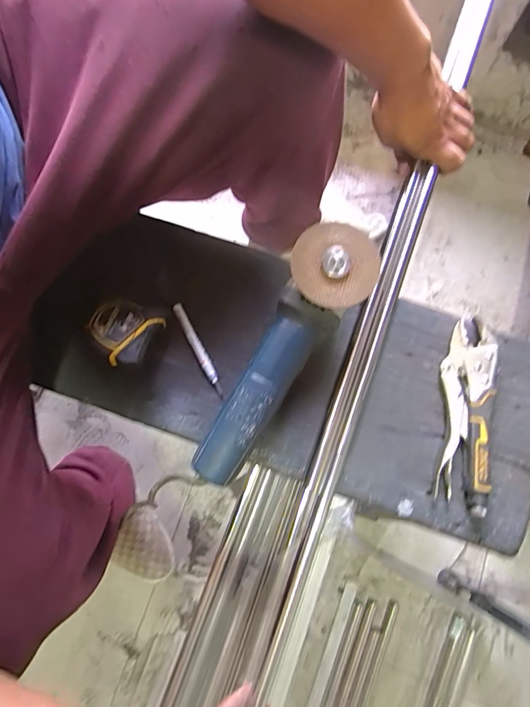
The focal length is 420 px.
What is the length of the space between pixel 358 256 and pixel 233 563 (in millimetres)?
662

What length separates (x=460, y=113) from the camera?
499mm

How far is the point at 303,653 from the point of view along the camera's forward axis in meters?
0.804

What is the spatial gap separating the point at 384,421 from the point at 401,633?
54.8 centimetres

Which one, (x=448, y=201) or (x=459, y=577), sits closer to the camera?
(x=459, y=577)

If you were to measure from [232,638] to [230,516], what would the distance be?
0.205 m

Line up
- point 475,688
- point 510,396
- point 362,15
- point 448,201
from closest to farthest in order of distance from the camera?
1. point 362,15
2. point 510,396
3. point 475,688
4. point 448,201

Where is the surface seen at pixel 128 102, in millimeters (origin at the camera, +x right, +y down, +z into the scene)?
(-120, -221, 366)

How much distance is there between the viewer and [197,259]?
1.665 ft

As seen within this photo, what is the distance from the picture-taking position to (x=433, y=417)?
0.481 metres

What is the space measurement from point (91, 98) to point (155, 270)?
0.604ft

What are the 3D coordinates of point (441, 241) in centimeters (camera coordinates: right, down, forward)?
(39.0, -24.6, 92.0)

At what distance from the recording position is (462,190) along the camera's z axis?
969 mm

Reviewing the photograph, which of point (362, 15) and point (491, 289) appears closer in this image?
point (362, 15)

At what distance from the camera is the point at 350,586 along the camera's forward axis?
808mm

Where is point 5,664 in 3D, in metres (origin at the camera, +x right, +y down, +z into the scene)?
(-0.196, 0.235, 0.314)

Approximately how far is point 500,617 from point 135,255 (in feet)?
2.591

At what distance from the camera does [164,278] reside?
500 mm

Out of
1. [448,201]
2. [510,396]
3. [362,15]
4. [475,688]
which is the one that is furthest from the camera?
[448,201]

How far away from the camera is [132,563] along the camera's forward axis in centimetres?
78.7

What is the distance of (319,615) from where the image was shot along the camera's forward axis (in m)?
0.797

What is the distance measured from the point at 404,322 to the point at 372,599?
0.588 metres

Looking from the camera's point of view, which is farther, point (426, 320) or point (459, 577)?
point (459, 577)
